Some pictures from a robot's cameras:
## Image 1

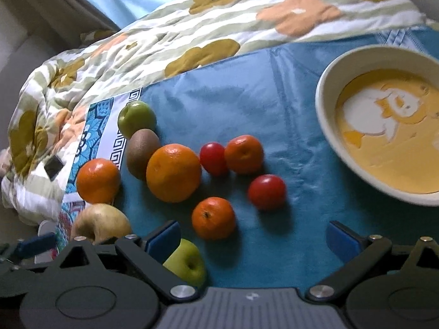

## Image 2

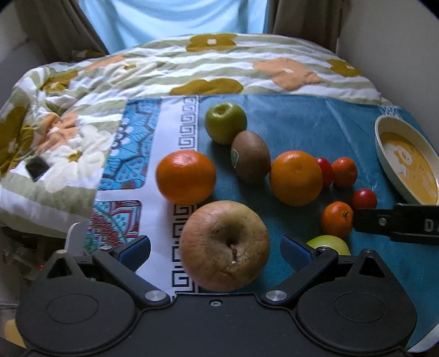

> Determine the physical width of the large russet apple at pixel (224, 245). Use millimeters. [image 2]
70 mm
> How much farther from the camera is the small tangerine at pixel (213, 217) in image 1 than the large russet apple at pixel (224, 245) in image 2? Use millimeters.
53 mm
